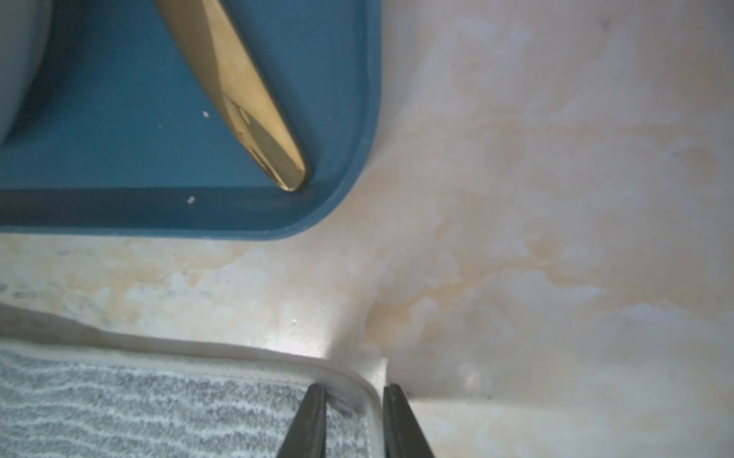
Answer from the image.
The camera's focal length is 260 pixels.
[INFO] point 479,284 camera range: 8.5 centimeters
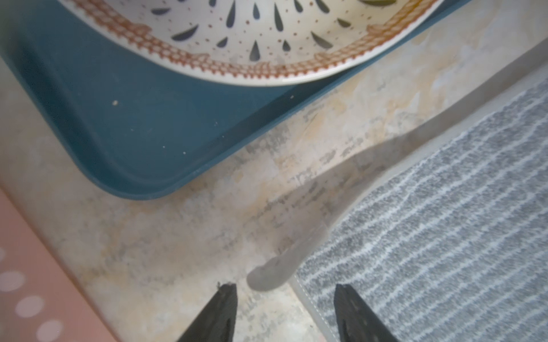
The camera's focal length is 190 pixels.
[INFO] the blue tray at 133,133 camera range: 10.7 centimeters
